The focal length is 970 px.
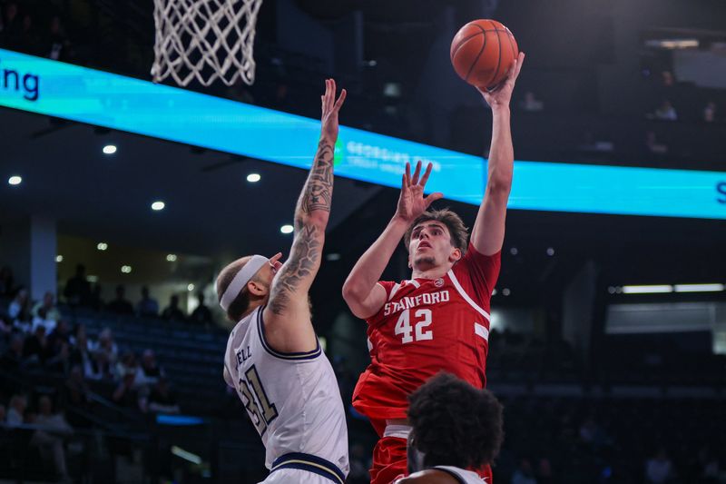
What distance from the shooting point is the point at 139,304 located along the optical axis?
2052 centimetres

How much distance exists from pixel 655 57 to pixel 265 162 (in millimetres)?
11377

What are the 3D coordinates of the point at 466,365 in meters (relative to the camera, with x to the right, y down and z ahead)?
(0.47, 0.55, 4.36)

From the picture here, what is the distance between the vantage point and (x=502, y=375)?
2158cm

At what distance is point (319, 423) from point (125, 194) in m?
14.4

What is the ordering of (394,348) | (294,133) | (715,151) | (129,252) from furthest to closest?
(129,252)
(715,151)
(294,133)
(394,348)

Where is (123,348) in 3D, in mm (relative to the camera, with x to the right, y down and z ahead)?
(-4005, 1779, 16266)

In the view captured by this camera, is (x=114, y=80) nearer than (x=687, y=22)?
Yes

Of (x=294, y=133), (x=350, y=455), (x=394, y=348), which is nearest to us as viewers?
(x=394, y=348)

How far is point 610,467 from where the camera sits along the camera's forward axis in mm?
16484

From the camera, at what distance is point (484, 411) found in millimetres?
3035

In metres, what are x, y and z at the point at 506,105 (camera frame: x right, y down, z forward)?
(0.66, -0.63, 4.49)

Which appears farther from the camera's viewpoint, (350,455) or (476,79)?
(350,455)

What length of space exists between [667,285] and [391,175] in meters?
12.3

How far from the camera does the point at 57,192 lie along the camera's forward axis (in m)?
17.0

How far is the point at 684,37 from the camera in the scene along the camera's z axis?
22.9 metres

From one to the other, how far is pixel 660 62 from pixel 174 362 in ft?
42.9

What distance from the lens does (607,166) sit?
18.4 meters

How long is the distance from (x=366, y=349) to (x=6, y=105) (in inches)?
495

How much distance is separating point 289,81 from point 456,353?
41.3ft

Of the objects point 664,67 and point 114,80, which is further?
point 664,67

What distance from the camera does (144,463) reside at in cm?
1008

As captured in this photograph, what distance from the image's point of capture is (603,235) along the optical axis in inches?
754
